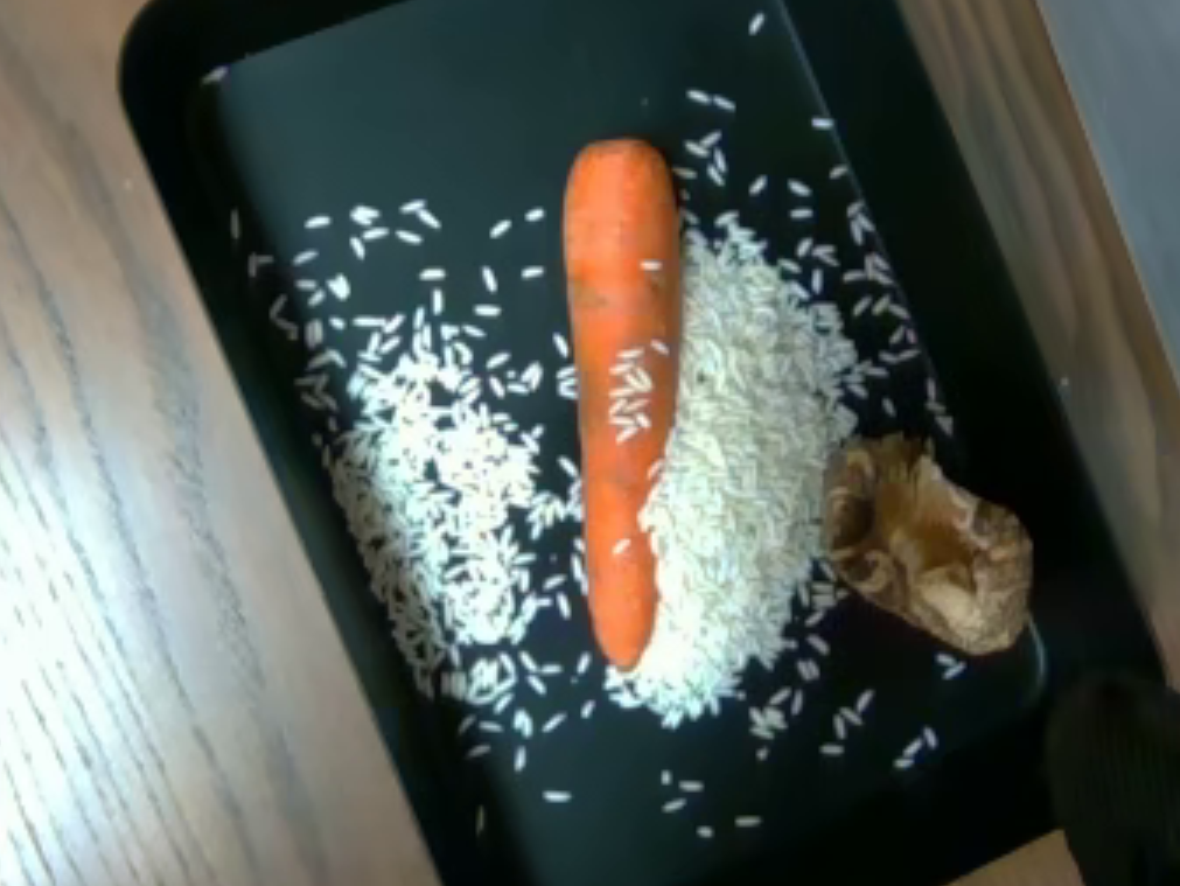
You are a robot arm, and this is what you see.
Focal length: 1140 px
From what you can see on screen, is the carrot up or down from the black tray at (498, 26)?
(1) up
(2) down
-> (2) down
Do you think the carrot is too wide for the gripper fingers if they open to 4.8cm?
(1) No
(2) Yes
-> (1) No
